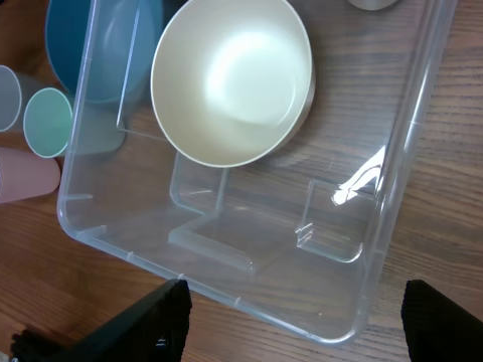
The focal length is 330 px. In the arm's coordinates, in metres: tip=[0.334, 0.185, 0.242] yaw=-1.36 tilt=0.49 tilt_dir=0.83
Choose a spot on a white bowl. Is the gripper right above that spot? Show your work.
White bowl: pixel (231, 74)
Going straight down, the gripper lands at: (364, 205)
Offset right in the image ≈ -0.150 m
Offset up in the image ≈ 0.142 m
Image right, in the arm's axes = (cos(yaw), sin(yaw)) = (cos(-1.36), sin(-1.36)) = (0.209, -0.978)
Image up, in the arm's axes = (-sin(yaw), cos(yaw)) = (0.978, 0.209)
Move = offset right × image right + offset up × image up = -0.150 × (0.209, -0.978) + 0.142 × (0.978, 0.209) = (0.108, 0.176) m
Goal = tip + move = (0.334, 0.185) + (0.108, 0.176) = (0.442, 0.361) m
Distance to move = √(0.108² + 0.176²) = 0.206 m
Lined up (within 0.02 m)? 0.206 ≥ 0.02, so no
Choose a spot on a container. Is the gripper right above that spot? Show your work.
Container: pixel (270, 229)
Going straight down, the gripper lands at: (364, 205)
Offset right in the image ≈ -0.103 m
Offset up in the image ≈ -0.032 m
Image right, in the arm's axes = (cos(yaw), sin(yaw)) = (cos(-1.36), sin(-1.36)) = (0.209, -0.978)
Image up, in the arm's axes = (-sin(yaw), cos(yaw)) = (0.978, 0.209)
Move = offset right × image right + offset up × image up = -0.103 × (0.209, -0.978) + (-0.032) × (0.978, 0.209) = (-0.053, 0.094) m
Goal = tip + move = (0.334, 0.185) + (-0.053, 0.094) = (0.281, 0.279) m
Distance to move = √((-0.053)² + 0.094²) = 0.108 m
Lined up (within 0.02 m)? 0.108 ≥ 0.02, so no
